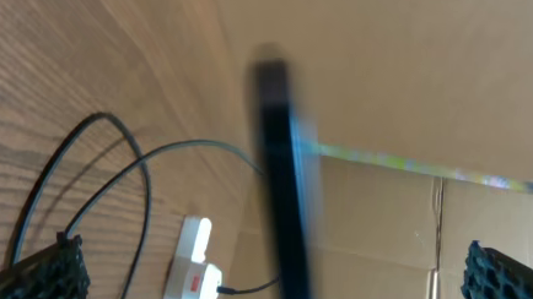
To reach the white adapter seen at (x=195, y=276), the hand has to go left.
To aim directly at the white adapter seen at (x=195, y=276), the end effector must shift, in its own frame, down.
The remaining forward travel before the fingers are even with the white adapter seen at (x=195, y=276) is 29 cm.
